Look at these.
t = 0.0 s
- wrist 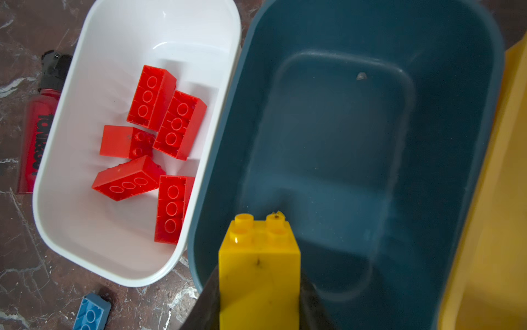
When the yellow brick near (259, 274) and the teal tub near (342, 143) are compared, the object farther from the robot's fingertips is the teal tub.
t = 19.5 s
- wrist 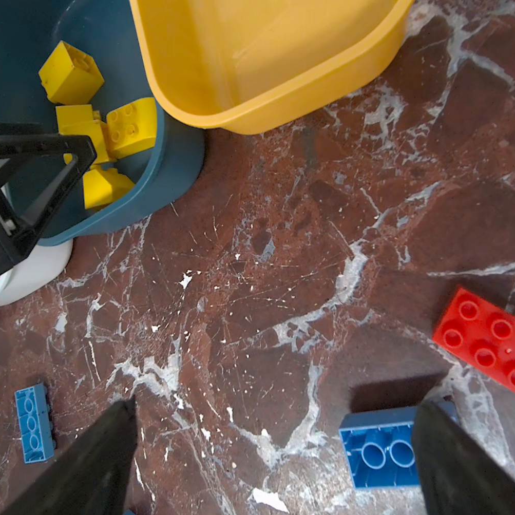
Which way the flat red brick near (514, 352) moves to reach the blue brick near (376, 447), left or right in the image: left.
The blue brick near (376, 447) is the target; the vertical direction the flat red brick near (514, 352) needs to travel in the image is down.
